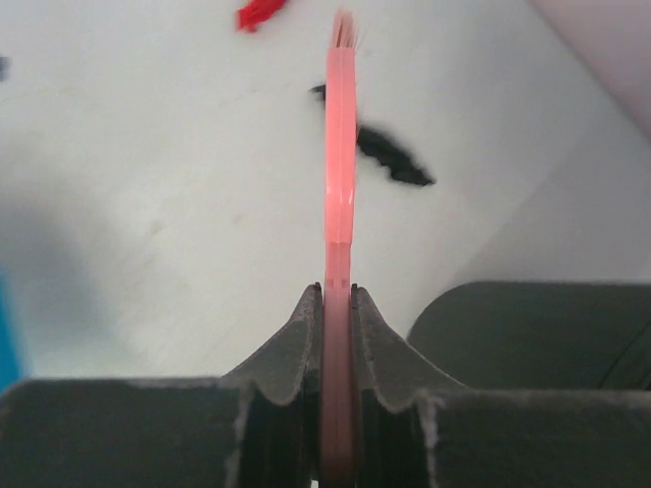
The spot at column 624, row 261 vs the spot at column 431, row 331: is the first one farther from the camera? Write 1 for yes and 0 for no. 1
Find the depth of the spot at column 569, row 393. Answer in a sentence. From the viewpoint of this photo, the spot at column 569, row 393 is 3.3 centimeters away.
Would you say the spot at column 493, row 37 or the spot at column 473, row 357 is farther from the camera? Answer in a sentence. Given the spot at column 493, row 37 and the spot at column 473, row 357, the farther one from the lens is the spot at column 493, row 37.
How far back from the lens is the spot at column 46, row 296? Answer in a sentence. The camera is separated from the spot at column 46, row 296 by 37.6 centimeters.
